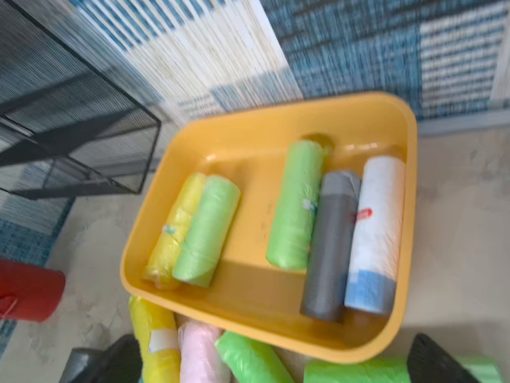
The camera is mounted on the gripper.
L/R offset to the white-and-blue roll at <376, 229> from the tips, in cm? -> The left/right displacement of the white-and-blue roll at <376, 229> relative to the tool tip is 10 cm to the right.
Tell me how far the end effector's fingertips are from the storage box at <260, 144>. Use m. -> From the end effector fingertips to the storage box at <260, 144> it is 0.35 m.
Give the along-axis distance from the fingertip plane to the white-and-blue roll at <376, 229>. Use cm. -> Along where the gripper points, the separation between its tips and the white-and-blue roll at <376, 229> is 16 cm.
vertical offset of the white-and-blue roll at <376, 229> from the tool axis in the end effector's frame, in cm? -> In the gripper frame, the vertical correction needed to align with the white-and-blue roll at <376, 229> is 5 cm down.
